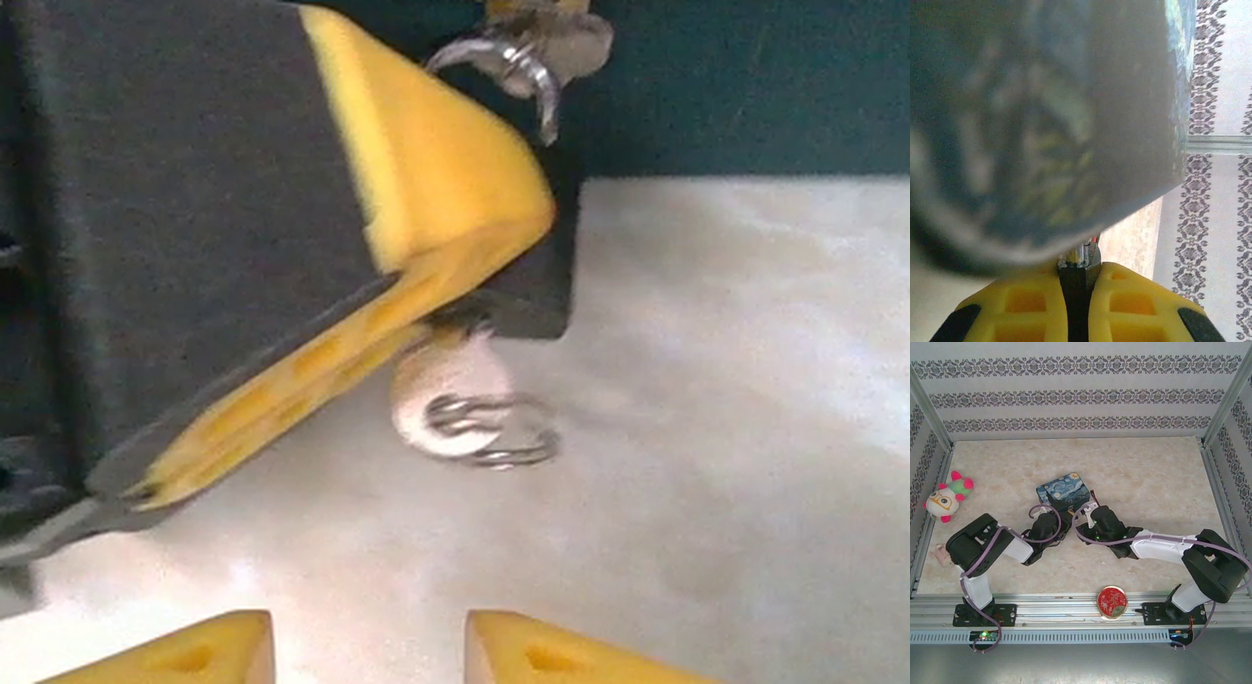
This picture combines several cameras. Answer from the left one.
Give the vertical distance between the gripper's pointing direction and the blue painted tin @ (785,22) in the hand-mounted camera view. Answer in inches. up 2
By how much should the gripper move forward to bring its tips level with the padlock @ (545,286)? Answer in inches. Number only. 2
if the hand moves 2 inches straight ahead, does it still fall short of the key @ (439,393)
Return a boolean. false
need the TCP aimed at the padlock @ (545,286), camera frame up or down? up
